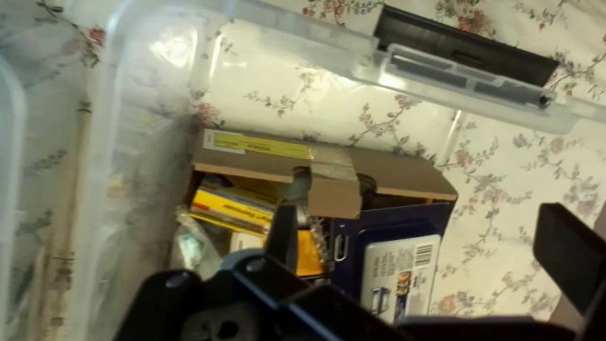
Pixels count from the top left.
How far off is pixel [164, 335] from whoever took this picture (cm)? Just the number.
9.4
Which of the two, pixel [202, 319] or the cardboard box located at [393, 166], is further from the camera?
cardboard box located at [393, 166]
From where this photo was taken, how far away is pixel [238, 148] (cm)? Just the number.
46.4
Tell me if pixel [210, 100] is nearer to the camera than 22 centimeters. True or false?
false
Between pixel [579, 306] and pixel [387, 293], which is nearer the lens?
pixel [579, 306]
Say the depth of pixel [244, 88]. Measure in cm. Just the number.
49.1
